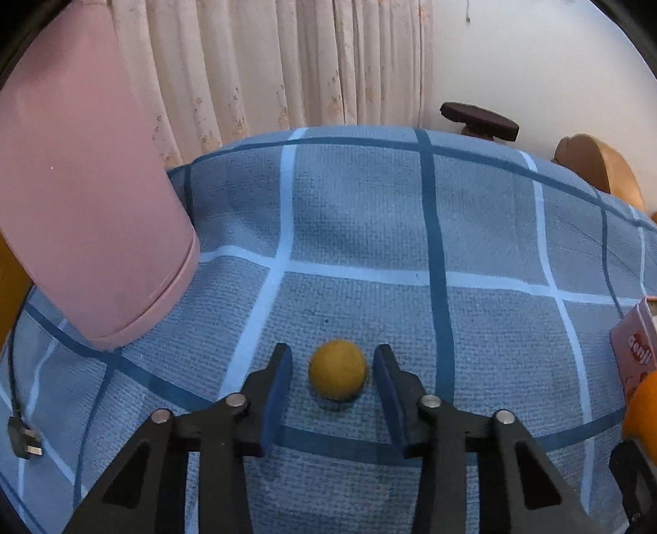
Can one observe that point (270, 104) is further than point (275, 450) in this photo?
Yes

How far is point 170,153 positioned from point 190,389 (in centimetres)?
77.6

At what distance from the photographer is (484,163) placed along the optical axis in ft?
0.552

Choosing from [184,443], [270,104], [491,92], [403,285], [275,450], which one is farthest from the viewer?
[491,92]

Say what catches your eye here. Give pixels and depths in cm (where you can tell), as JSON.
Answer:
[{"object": "small yellow fruit", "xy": [338, 369], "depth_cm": 10.1}, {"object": "curtain", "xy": [285, 59]}, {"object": "stool", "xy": [479, 120], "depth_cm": 135.0}, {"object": "blue checked cloth", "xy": [370, 230], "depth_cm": 17.0}, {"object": "pink container", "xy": [84, 197]}]

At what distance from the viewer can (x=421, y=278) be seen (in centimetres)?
15.3

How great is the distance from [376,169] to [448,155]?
2.39 inches

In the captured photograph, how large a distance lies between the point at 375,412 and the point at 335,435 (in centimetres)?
2.1

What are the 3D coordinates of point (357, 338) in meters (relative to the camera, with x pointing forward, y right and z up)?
(0.132, 0.016, -0.038)

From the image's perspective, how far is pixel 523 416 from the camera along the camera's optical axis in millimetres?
88

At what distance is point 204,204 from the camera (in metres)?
0.207

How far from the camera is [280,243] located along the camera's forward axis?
18.7cm

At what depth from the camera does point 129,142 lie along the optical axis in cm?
10.4

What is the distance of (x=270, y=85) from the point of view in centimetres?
78.9

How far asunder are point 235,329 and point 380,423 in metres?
0.092

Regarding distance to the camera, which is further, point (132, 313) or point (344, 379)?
point (132, 313)

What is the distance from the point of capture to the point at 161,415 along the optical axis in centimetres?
6.0

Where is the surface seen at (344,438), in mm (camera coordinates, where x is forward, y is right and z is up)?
(95, 7, -75)
